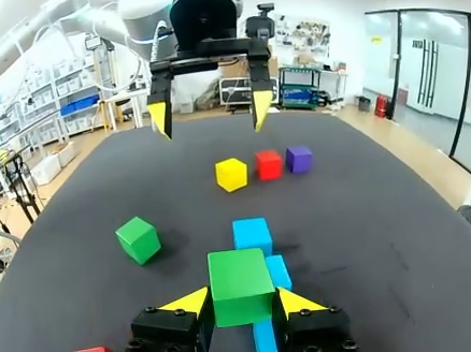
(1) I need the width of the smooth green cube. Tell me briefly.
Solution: 2.8 cm or so.
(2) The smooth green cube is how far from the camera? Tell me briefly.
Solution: It's about 9.5 cm away.
